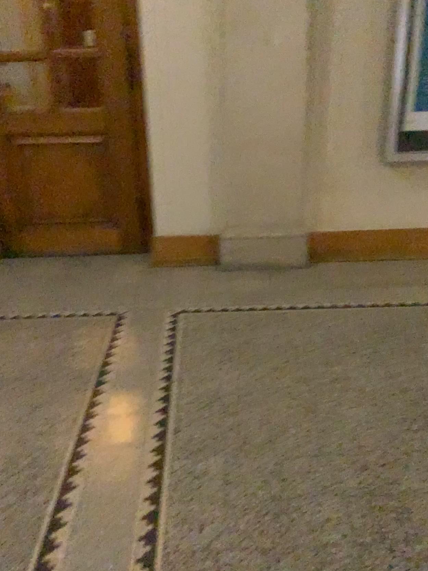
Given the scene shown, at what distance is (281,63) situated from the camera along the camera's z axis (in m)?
3.34

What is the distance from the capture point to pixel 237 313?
3.19 m

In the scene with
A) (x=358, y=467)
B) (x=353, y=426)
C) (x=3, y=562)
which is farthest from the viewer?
(x=353, y=426)

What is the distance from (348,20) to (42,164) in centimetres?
227

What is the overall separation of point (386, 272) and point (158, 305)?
1553 millimetres

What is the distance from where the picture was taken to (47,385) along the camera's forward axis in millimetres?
2541

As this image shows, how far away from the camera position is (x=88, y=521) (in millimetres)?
1823

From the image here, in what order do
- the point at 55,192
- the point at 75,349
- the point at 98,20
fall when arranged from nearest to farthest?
the point at 75,349
the point at 98,20
the point at 55,192

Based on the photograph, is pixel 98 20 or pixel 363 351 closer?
pixel 363 351

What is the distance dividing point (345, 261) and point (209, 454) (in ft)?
7.05

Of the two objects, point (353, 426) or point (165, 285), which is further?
point (165, 285)

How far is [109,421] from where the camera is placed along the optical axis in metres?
2.29

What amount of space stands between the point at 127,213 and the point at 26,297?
939 millimetres

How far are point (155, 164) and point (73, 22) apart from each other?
104 centimetres

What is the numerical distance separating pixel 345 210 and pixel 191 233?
110 cm

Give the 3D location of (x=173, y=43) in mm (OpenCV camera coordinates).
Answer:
(-263, -1565, 3460)

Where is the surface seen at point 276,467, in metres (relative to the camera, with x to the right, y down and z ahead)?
(0.23, 0.67, 2.03)

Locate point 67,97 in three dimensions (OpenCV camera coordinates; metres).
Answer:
(-0.99, -1.28, 3.66)

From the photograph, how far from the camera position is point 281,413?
2306 millimetres

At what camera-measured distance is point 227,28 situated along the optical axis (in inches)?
129

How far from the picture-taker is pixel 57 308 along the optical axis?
3312 millimetres

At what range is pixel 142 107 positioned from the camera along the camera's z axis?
352cm

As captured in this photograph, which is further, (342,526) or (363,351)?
(363,351)
